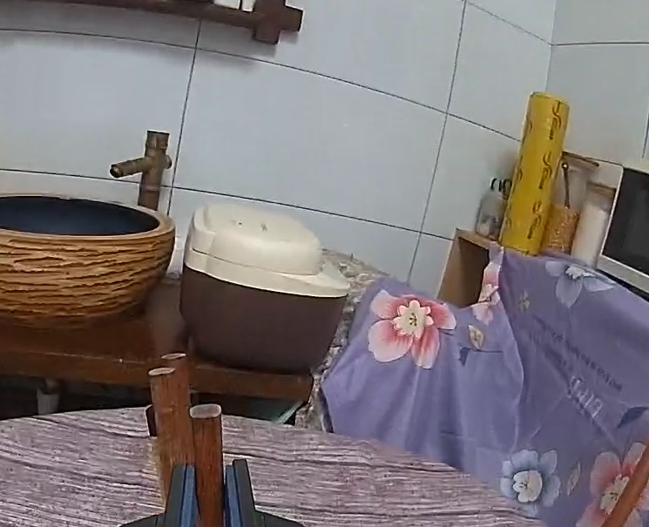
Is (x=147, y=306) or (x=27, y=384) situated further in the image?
(x=27, y=384)

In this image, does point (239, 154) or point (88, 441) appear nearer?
point (88, 441)

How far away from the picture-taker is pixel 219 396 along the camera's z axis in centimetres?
71.6

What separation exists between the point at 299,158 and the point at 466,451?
69.2 cm

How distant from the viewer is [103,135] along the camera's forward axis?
997mm

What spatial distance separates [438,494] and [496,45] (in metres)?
1.123

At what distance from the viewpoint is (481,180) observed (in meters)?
1.319

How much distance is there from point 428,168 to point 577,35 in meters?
0.574

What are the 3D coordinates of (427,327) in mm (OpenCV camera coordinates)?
(156, 93, 793)

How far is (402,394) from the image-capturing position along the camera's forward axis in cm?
75.9

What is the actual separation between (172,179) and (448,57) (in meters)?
0.712

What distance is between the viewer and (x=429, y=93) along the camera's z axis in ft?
3.979

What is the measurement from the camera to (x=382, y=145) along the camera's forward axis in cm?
121.0

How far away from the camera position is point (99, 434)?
469mm

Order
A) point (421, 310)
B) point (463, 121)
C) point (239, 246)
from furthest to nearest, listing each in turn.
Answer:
1. point (463, 121)
2. point (421, 310)
3. point (239, 246)

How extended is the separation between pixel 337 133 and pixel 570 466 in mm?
814

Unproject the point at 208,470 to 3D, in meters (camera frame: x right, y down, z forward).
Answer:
(-0.027, 0.049, 0.118)

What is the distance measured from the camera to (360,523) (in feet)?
1.446

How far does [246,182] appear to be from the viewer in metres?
1.126

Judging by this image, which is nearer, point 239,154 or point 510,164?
point 239,154

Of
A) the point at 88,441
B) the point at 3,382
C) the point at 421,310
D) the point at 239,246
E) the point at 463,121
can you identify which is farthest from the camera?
the point at 463,121

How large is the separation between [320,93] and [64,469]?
3.084 feet

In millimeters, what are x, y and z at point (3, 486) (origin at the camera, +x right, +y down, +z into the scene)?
(-261, 181, 353)
